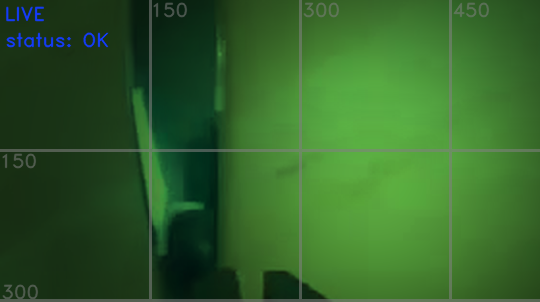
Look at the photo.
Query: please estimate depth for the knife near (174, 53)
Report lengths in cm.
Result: about 14.4 cm
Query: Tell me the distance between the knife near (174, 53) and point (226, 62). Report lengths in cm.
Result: about 1.4 cm
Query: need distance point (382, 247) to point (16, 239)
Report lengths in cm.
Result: about 9.0 cm
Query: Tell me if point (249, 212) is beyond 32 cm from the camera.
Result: no
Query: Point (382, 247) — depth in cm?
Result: about 15.2 cm
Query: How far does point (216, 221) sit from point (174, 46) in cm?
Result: about 4.2 cm
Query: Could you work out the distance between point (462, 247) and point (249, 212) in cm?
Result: about 5.0 cm
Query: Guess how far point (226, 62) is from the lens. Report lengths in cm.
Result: about 15.3 cm
